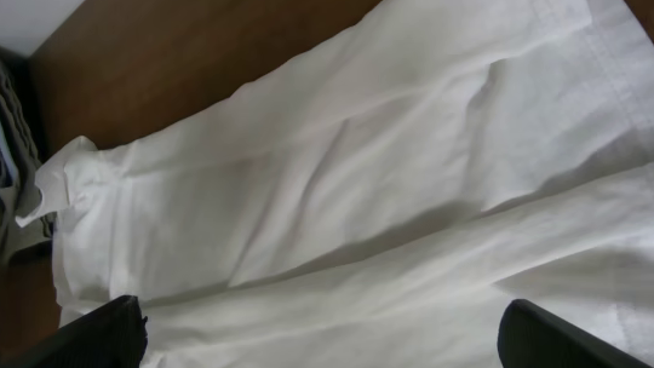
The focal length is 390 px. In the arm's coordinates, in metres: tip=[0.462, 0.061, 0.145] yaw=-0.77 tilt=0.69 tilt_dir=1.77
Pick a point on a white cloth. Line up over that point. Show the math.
White cloth: at (418, 182)
Spot straight below the gripper: (476, 224)
Error right in the image ≈ -0.035 m
Error up in the image ≈ 0.022 m
Image right, in the arm's axes = (cos(yaw), sin(yaw)) = (cos(-0.77), sin(-0.77)) = (0.718, -0.696)
Image up, in the arm's axes = (-sin(yaw), cos(yaw)) = (0.696, 0.718)
Move = error right · image right + error up · image up = -0.035 · (0.718, -0.696) + 0.022 · (0.696, 0.718) = (-0.010, 0.040) m
New position = tip + move = (0.462, 0.061) + (-0.010, 0.040) = (0.452, 0.101) m
Length of the move = √((-0.010)² + 0.040²) = 0.041 m
Lined up already (within 0.02 m)? 0.041 ≥ 0.02, so no
